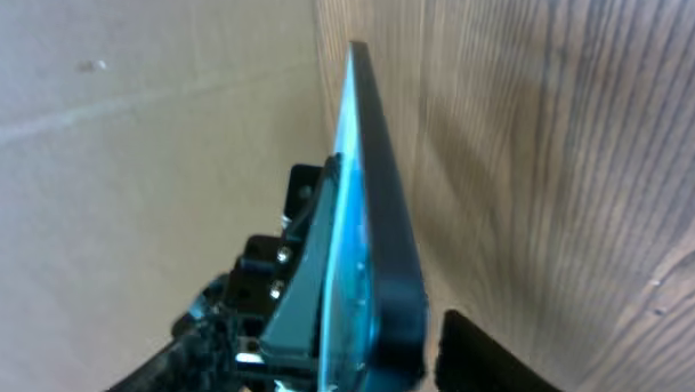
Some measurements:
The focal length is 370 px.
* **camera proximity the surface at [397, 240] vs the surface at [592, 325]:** The surface at [397, 240].
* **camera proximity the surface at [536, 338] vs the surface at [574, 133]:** The surface at [574, 133].
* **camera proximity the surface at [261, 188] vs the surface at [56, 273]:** The surface at [56, 273].
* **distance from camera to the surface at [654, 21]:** 18.9 cm.
